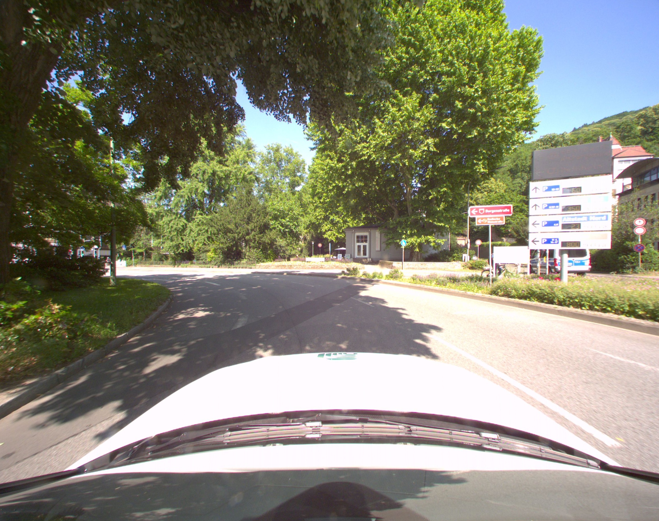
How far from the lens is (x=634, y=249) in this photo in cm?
1851

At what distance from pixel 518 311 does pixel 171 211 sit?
4312 cm

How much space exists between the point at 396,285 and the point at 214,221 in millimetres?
26647

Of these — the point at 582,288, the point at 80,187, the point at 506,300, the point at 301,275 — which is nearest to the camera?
the point at 80,187

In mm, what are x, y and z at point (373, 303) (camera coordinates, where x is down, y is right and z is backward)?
(1470, 1315, -8288)

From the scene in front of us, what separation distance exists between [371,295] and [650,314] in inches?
274

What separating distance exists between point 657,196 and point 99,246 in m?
62.4

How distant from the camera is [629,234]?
756 inches

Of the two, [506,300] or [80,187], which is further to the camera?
[506,300]

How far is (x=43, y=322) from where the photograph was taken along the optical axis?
3430mm

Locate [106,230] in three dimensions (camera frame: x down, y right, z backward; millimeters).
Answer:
(-1350, -10910, -11834)

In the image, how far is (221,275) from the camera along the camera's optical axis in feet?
72.6

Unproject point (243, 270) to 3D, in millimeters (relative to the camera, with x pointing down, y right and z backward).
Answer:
(1298, -10712, -29103)

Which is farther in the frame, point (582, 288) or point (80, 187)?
point (582, 288)

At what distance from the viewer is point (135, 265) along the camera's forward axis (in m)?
42.7

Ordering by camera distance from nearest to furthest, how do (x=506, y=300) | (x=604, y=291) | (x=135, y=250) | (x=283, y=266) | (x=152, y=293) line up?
(x=604, y=291)
(x=506, y=300)
(x=152, y=293)
(x=283, y=266)
(x=135, y=250)

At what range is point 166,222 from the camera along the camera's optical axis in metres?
35.6

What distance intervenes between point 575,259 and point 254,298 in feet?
68.5

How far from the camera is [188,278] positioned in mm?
19305

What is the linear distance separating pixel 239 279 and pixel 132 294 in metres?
8.19

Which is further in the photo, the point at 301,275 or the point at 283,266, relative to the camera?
the point at 283,266

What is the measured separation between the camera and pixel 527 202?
887 centimetres

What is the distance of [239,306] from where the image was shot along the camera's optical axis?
8163 mm
